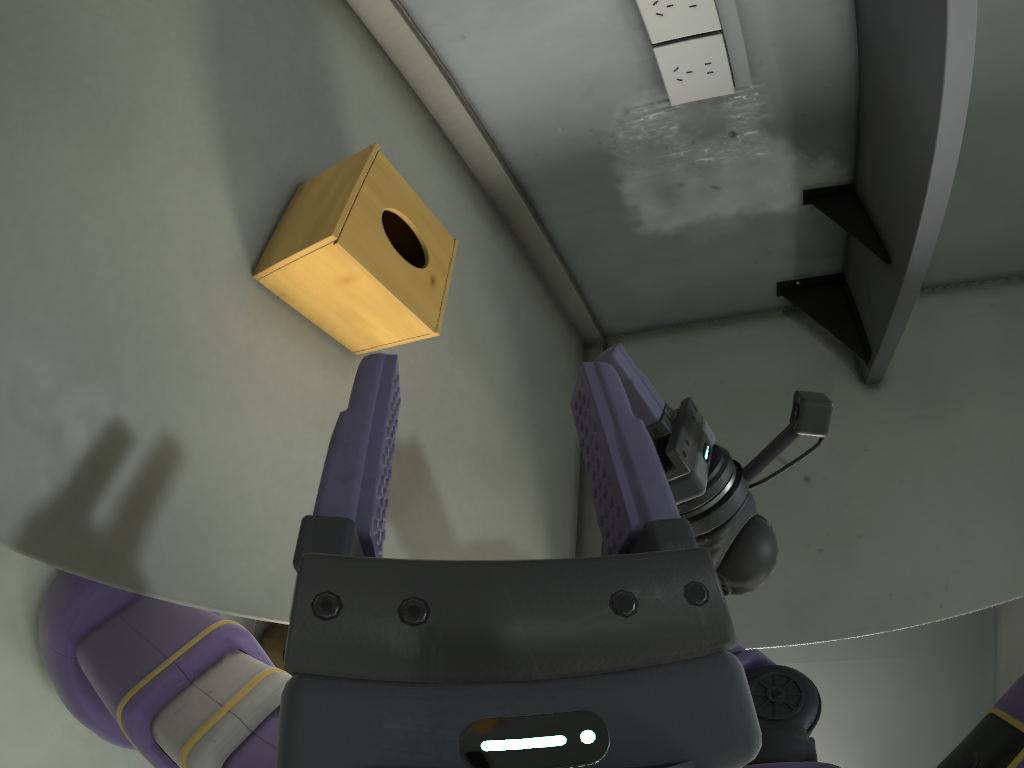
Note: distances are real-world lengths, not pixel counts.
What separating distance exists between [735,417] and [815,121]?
0.54 metres

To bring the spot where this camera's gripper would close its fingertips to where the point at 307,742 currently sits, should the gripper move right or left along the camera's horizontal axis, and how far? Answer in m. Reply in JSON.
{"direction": "left", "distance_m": 0.019}

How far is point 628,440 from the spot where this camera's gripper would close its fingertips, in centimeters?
4.5

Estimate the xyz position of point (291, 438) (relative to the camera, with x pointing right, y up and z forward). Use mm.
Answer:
(-162, -40, 311)

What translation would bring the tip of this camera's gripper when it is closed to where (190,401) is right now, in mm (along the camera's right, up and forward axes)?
(-194, -12, 109)

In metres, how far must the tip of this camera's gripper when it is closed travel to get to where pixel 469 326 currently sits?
0.45

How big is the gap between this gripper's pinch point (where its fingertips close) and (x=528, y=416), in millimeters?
569

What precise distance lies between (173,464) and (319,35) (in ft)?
1.42

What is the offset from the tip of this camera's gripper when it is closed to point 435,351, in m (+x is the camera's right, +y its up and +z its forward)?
(-0.077, 0.034, 0.367)

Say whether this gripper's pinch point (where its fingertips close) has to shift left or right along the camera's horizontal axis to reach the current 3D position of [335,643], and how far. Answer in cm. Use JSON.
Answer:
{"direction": "left", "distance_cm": 1.8}

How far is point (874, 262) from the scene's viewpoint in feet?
1.79

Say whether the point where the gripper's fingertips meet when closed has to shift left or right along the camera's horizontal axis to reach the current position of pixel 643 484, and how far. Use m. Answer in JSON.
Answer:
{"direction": "right", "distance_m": 0.035}

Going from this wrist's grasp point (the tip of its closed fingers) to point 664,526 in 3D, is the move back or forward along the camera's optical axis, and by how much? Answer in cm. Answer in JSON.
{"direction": "back", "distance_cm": 4.4}

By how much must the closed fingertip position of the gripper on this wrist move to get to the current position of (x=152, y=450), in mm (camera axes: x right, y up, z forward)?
(-203, -40, 80)

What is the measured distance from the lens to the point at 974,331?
60.0cm

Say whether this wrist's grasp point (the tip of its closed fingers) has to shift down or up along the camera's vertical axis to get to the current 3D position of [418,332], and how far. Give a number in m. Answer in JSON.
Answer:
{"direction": "up", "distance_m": 0.038}

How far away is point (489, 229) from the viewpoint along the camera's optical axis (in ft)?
2.17

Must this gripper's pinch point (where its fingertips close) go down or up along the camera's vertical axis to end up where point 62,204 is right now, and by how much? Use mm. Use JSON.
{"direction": "up", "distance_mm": 101}

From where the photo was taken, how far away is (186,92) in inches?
9.06

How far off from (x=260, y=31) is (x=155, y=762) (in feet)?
2.72
